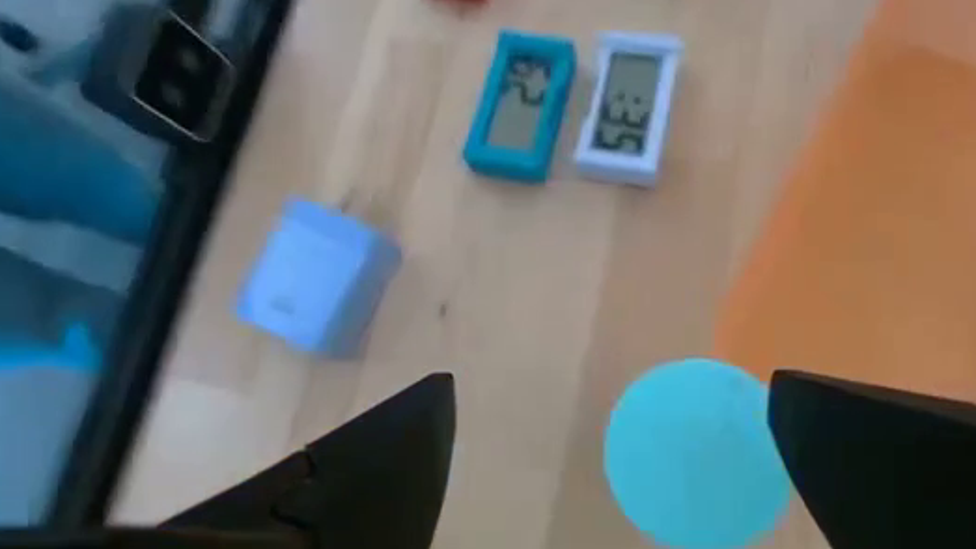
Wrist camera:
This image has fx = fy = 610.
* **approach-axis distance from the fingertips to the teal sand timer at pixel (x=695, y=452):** 2.3 cm
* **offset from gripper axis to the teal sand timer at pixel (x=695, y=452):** 2.1 cm right, 2.7 cm down
